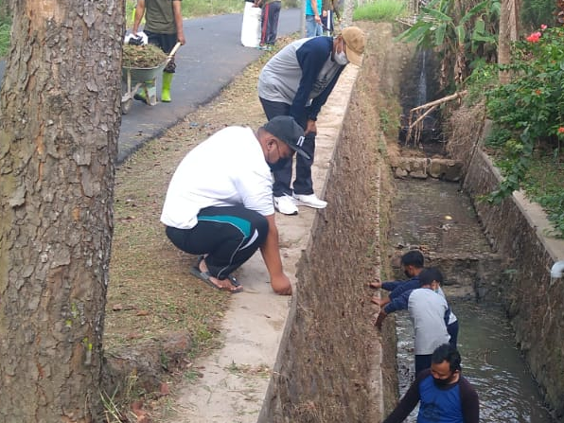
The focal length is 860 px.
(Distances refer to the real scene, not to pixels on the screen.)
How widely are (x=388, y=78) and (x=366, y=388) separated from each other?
15512 millimetres

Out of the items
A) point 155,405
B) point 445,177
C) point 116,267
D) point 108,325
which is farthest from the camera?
point 445,177

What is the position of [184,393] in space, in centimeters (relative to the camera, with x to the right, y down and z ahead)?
(-48, 91, 437)

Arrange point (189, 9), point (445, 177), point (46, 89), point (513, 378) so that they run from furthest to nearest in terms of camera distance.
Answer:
point (189, 9) → point (445, 177) → point (513, 378) → point (46, 89)

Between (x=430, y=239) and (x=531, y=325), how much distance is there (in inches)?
136

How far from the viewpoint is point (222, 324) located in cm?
531

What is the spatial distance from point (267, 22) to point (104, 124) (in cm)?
1447

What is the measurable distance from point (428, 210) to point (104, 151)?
1243cm

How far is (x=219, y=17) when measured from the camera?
27438 millimetres

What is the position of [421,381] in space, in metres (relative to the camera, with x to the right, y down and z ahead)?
(0.99, 1.21, 6.03)

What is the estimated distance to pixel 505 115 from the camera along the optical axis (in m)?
9.92

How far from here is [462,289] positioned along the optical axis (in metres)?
12.4

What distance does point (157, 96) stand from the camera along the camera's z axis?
13239 mm

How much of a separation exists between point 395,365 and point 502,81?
25.0ft

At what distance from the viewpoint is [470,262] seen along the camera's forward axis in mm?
12477

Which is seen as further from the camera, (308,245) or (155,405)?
(308,245)

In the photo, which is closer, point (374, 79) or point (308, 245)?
point (308, 245)

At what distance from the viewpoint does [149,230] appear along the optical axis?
23.0ft

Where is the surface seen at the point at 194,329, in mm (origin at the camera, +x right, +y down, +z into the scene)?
(-501, 690, 5100)

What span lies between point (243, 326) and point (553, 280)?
513 cm

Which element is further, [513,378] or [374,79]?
[374,79]

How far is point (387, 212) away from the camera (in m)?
14.2

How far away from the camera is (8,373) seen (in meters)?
3.56
